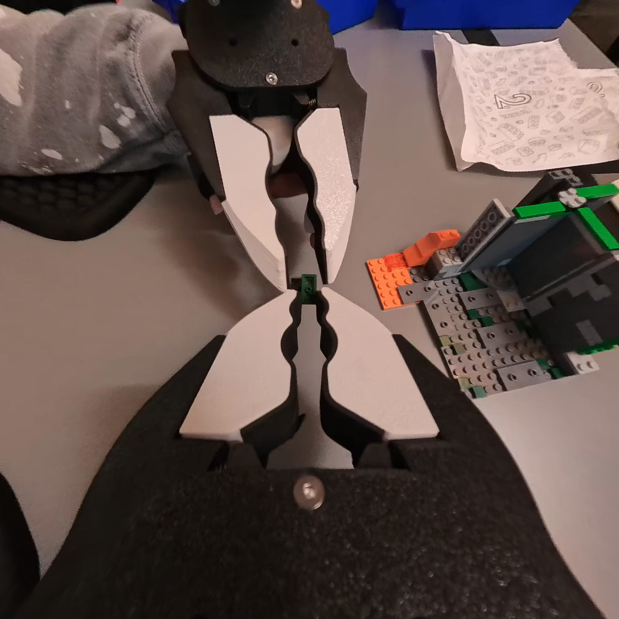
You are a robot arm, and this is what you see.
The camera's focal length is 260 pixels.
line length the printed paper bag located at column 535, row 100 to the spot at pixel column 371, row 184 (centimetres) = 24.7
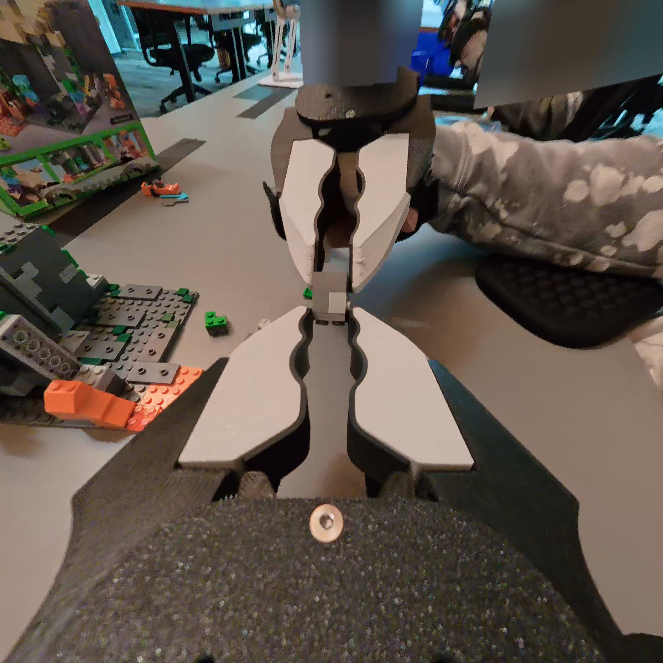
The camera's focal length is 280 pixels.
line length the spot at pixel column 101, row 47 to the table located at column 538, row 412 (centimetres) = 58.4
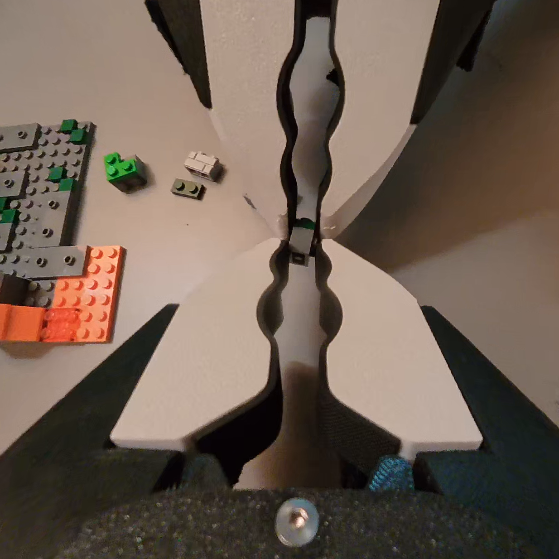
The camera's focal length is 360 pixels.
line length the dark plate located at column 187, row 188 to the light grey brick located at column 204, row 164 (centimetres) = 1.5
